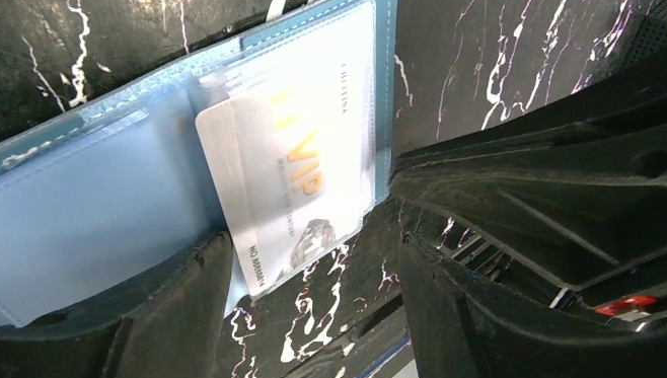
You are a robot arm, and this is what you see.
<question>Report the depth value at the surface at 164,23. I need it in inches. Digits only.</question>
<answer>4.0</answer>
<question>whats closer to the camera the surface at 141,159 or the surface at 277,226</question>
<answer>surface at 141,159</answer>
<question>Give me the range from the camera to the surface at 495,185. I need it in inches. Digits only.</question>
<answer>5.9</answer>
